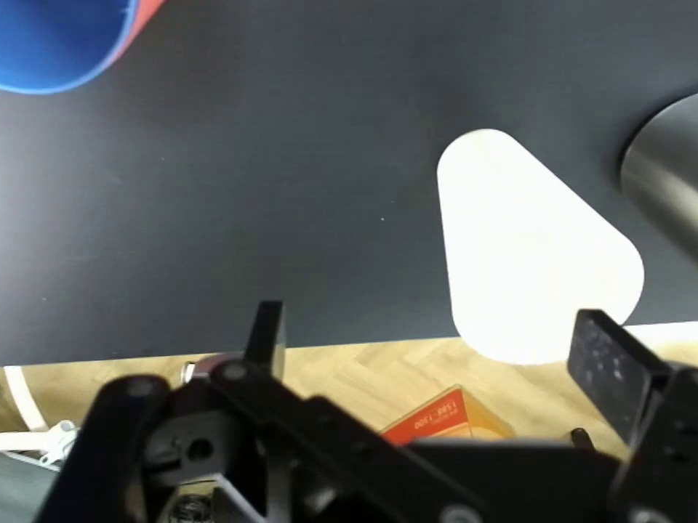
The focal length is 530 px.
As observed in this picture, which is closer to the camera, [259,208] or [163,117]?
[163,117]

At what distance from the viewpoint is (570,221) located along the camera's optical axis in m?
0.262

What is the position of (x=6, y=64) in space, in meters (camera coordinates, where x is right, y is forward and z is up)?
(-0.133, 0.202, 0.076)

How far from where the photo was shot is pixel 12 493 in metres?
1.102

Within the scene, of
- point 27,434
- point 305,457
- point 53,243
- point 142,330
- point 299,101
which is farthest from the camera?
point 27,434

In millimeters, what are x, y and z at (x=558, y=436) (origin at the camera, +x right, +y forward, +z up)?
(704, 1821, -592)

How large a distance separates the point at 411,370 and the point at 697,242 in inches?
53.60

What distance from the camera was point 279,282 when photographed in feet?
1.478

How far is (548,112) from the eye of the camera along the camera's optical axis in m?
0.371

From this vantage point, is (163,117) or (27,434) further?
(27,434)

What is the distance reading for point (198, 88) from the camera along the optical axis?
0.355m

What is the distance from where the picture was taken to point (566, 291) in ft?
0.801

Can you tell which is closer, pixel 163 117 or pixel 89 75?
pixel 89 75

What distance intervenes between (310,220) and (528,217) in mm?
191

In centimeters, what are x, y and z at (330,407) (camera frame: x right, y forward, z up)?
(-0.3, 9.6, -2.6)

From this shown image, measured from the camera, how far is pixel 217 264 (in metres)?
0.438

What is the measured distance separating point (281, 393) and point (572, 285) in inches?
7.08

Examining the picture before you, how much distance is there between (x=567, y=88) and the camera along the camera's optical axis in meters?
0.361

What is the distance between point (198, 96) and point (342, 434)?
320 millimetres

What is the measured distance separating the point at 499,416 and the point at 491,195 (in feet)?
5.297

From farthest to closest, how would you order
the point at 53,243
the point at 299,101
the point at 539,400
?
the point at 539,400 → the point at 53,243 → the point at 299,101

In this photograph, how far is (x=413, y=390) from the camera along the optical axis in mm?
1684

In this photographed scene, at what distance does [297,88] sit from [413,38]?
8.2 cm
